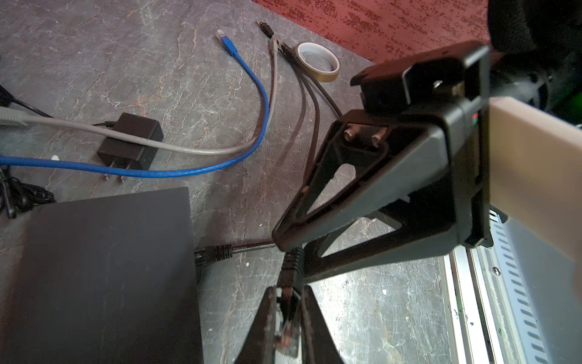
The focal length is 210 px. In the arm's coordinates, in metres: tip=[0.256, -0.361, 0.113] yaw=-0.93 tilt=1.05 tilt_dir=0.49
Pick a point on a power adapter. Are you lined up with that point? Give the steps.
Power adapter: at (120, 154)
Going straight down, the gripper lands at: (287, 299)
Offset right in the picture ≈ -0.137 m
Offset up in the picture ≈ 0.113 m
Picture right, in the arm's axes = (cos(yaw), sin(yaw)) = (cos(-0.93), sin(-0.93)) = (0.598, -0.802)
Picture up, in the arm's axes = (-sin(yaw), cos(yaw)) = (0.802, 0.598)
Move = offset right × picture right + offset up × picture up = -0.137 × (0.598, -0.802) + 0.113 × (0.802, 0.598) = (0.009, 0.177) m
New position = tip + move = (0.256, -0.361) + (0.009, 0.177) = (0.265, -0.184) m
Length of the move = √(0.009² + 0.177²) = 0.177 m
Lined up (within 0.02 m)? 0.177 ≥ 0.02, so no
